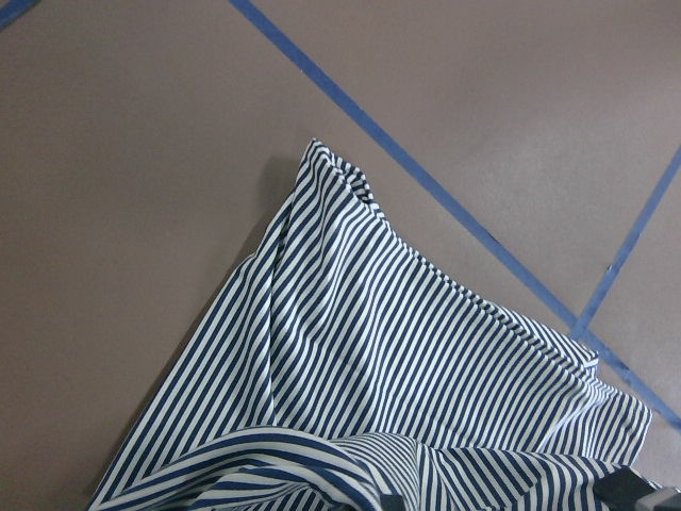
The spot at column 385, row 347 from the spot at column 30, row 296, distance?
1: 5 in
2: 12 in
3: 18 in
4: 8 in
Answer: 4: 8 in
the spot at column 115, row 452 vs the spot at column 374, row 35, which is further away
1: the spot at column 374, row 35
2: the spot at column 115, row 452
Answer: 1: the spot at column 374, row 35
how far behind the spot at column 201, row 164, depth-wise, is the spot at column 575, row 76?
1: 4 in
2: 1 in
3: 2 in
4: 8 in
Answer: 1: 4 in
